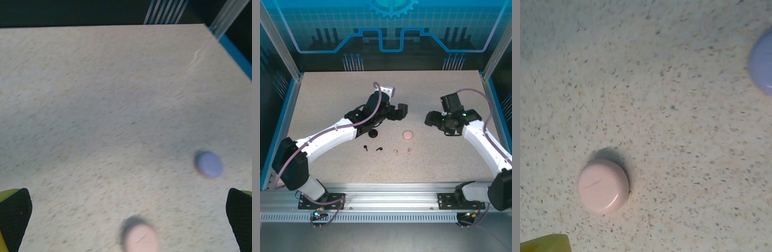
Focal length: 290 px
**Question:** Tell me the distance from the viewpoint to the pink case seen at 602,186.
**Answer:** 25.8 centimeters

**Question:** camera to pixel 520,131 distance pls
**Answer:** 32.8 centimeters

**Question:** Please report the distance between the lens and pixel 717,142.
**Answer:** 23.7 centimeters

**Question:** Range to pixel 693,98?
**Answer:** 24.7 centimeters

